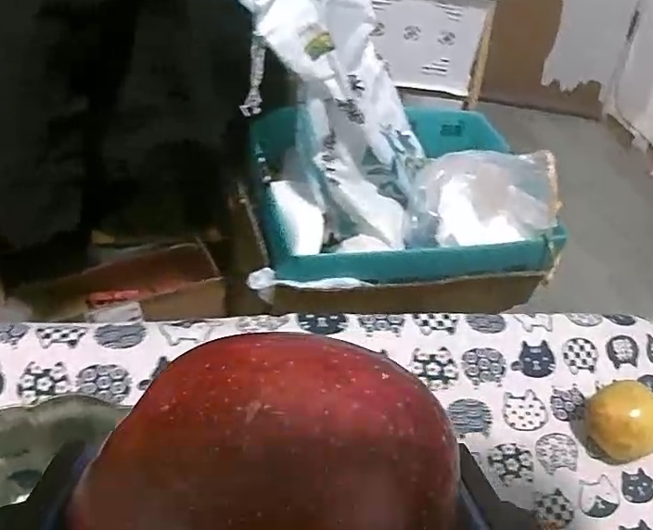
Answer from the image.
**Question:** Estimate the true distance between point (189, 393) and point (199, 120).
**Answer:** roughly 56.2 centimetres

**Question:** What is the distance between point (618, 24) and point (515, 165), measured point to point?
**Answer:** roughly 146.8 centimetres

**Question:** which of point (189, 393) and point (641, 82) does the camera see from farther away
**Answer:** point (641, 82)

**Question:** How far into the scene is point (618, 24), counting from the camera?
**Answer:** roughly 161.9 centimetres

